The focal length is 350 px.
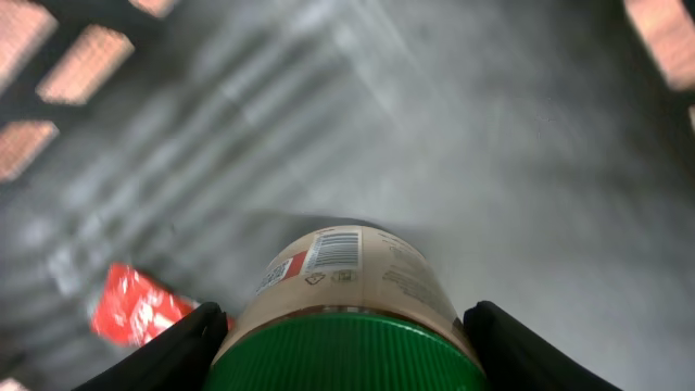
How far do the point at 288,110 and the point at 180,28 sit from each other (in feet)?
0.13

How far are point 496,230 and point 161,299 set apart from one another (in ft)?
0.41

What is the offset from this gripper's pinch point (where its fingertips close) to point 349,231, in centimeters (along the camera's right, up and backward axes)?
(0.1, 2.2, -2.3)

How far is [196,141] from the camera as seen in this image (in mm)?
122

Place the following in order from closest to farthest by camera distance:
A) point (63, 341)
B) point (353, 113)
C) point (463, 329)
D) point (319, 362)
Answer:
point (319, 362) < point (463, 329) < point (353, 113) < point (63, 341)

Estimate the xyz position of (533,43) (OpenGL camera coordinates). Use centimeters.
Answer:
(5.7, 4.7, -10.7)

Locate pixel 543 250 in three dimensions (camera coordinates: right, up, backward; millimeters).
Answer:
(70, -19, -125)

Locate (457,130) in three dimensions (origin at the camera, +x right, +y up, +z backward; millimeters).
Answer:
(36, 22, -116)

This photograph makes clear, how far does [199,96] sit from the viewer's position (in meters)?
0.12

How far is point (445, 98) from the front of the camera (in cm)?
11.4

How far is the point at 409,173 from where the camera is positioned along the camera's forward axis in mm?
121

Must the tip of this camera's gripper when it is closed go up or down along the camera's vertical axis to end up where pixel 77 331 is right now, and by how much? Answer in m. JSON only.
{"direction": "down", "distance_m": 0.022}

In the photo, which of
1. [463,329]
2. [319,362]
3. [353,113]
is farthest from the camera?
[353,113]

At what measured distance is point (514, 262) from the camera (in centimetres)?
12.7

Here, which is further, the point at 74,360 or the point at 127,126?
the point at 74,360

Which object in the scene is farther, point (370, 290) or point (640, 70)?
point (640, 70)

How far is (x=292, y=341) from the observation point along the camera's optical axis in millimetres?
65

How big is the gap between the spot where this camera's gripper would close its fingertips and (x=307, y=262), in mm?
19

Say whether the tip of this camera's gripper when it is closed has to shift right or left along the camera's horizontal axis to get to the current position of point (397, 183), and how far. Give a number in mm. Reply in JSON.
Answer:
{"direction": "right", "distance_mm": 18}

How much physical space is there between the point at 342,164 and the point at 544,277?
8.4cm

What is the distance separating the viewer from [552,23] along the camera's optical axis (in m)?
0.10

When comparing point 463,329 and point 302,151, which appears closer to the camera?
point 463,329

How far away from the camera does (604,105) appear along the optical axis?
110 millimetres

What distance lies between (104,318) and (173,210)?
5.3cm

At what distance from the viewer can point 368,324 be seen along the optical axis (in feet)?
0.22

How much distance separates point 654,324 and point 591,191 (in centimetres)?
6.0

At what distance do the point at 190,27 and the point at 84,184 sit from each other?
6.9 cm
